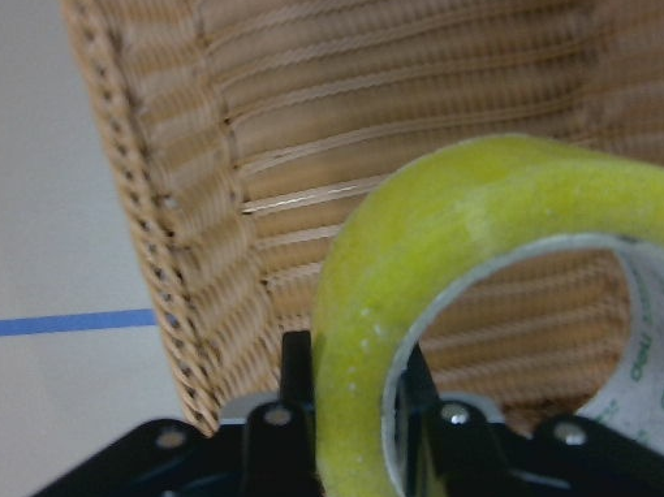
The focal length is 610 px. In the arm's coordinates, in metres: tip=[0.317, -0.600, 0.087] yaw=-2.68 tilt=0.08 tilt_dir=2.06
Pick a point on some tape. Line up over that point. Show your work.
Tape: at (477, 207)
Spot straight below the gripper: (351, 366)
Offset right in the picture: about 0.020 m
Offset up in the picture: about 0.052 m
Picture right, in the arm's axes = (cos(yaw), sin(yaw)) = (cos(-2.68), sin(-2.68)) = (-0.895, -0.445)
Picture up, in the arm's axes = (-sin(yaw), cos(yaw)) = (0.445, -0.895)
Move = offset right * picture right + offset up * picture up = 0.020 * (-0.895, -0.445) + 0.052 * (0.445, -0.895) = (0.005, -0.055) m
Goal = tip + move = (0.317, -0.600) + (0.005, -0.055) = (0.322, -0.655) m
Distance to move = sqrt(0.005^2 + (-0.055)^2) = 0.055 m
Already lined up (within 0.02 m)? 0.055 >= 0.02, so no
